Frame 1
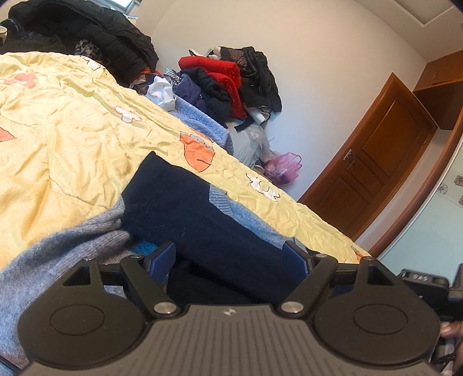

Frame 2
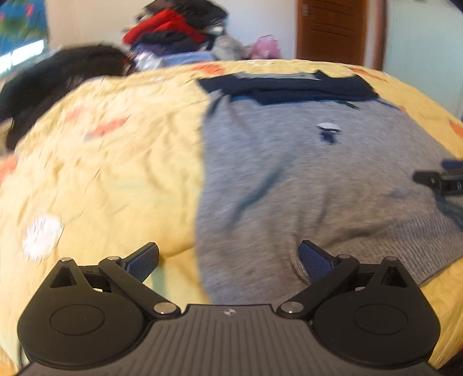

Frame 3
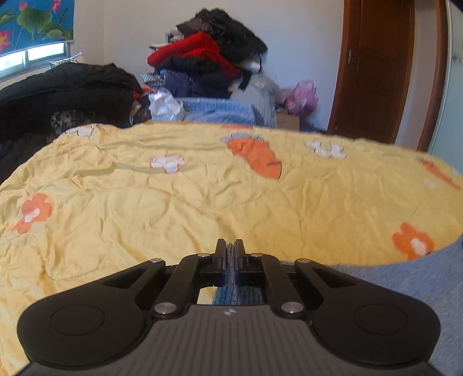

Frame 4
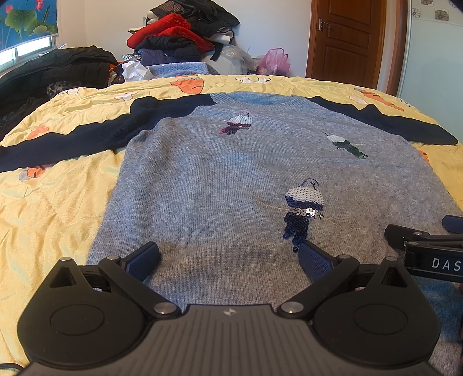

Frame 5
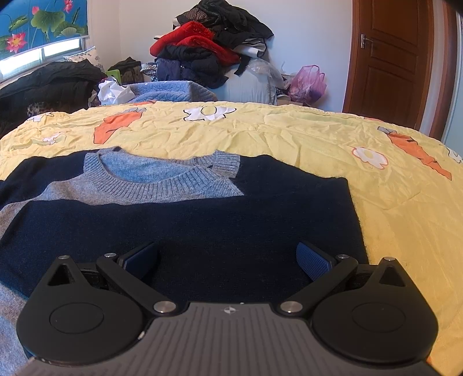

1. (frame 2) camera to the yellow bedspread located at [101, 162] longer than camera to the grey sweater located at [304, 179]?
yes
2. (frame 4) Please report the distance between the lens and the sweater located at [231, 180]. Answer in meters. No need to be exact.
0.2 meters
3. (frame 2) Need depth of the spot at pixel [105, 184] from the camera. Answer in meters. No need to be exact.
0.2 meters
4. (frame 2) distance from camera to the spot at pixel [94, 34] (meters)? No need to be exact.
1.7 meters
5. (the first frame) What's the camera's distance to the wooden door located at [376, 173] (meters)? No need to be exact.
2.0 meters
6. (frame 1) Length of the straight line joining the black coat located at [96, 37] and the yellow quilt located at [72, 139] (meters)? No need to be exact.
0.5 meters
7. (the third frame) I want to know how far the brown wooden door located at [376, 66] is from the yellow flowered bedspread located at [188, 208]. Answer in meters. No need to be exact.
2.4 meters
